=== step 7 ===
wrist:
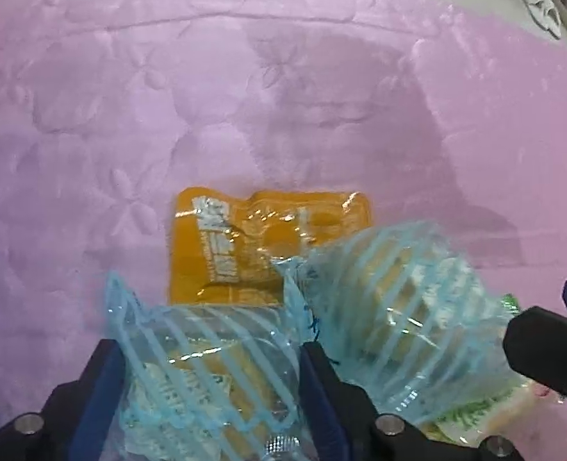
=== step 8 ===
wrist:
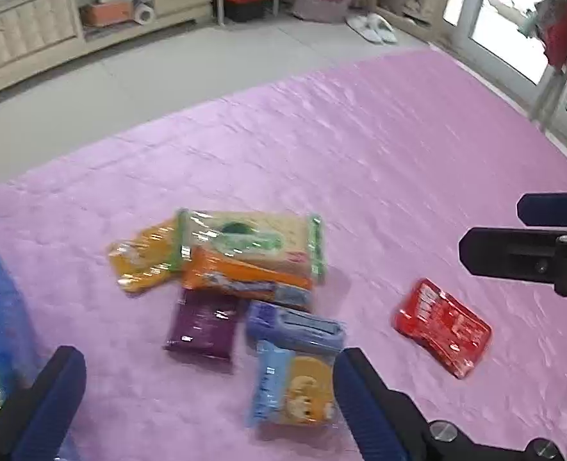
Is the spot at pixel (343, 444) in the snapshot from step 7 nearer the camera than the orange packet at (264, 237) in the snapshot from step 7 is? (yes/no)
Yes
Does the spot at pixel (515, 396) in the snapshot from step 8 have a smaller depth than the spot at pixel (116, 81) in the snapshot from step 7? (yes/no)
No
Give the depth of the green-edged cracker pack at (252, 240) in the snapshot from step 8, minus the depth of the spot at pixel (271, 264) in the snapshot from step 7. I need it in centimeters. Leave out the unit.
16.4
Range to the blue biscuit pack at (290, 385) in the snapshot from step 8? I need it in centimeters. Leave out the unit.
26.0
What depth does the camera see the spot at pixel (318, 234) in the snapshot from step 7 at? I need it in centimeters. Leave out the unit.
17.2
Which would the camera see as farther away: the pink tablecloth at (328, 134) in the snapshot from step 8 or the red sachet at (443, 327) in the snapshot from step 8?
pink tablecloth
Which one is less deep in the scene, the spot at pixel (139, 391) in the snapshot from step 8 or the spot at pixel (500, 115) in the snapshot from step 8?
spot at pixel (139, 391) in the snapshot from step 8
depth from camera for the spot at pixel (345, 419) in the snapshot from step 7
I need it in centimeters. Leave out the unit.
8.2
